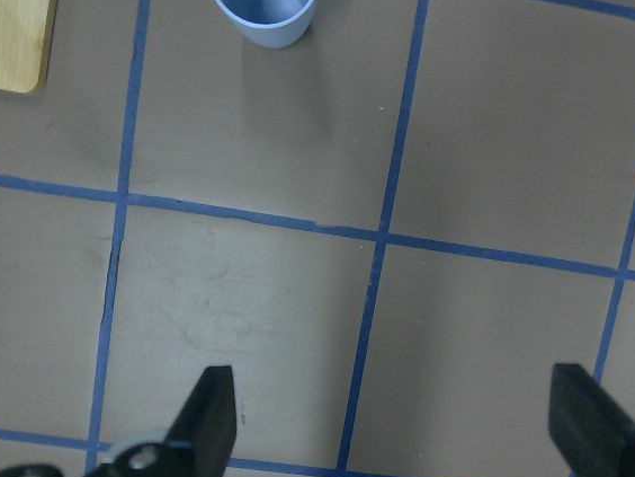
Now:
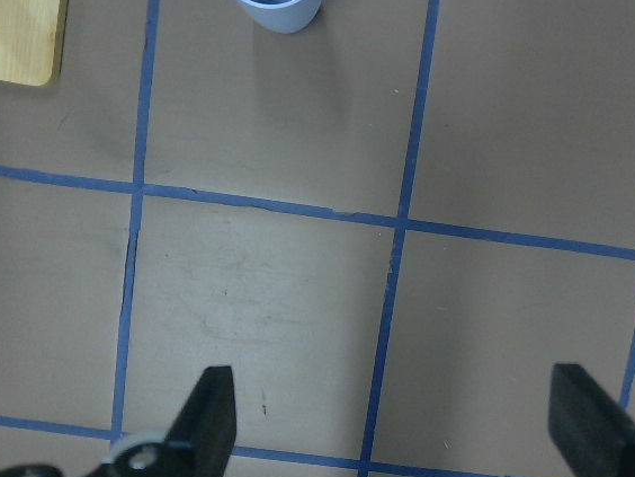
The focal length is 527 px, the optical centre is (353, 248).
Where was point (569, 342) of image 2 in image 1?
[540, 354]
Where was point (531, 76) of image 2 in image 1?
[509, 99]
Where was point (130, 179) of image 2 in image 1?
[114, 188]
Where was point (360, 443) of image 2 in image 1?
[337, 453]
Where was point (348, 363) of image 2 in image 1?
[327, 373]
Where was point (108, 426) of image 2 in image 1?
[85, 436]
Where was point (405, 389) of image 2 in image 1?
[383, 399]
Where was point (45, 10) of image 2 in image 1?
[33, 18]
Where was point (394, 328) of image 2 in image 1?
[373, 340]
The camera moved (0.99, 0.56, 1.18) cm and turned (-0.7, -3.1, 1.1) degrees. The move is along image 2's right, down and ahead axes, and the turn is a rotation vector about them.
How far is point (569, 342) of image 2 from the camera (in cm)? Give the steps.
Same point in image 1: (540, 354)
Lens distortion: small
Corrected for the turn = (540, 354) rotated by (0.7, 3.1, -1.1) degrees = (574, 346)
Parallax in x = 574 − 569 = 5 px, too small to triangulate
Depth by eye ≈ 49.7 cm
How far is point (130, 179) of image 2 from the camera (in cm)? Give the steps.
Same point in image 1: (114, 188)
Lens distortion: small
Corrected for the turn = (114, 188) rotated by (0.7, 3.1, -1.1) degrees = (146, 187)
Parallax in x = 146 − 130 = 16 px
Pixels from centre = 146 − 353 = -207 px
Depth = (focal length × move right − pixels from centre × move ahead) ÷ parallax = (527 × 0.99 − (-207) × 1.18) ÷ 16 = (521.73 − (-244.26)) ÷ 16 = 765.99 ÷ 16 = 47.9 cm
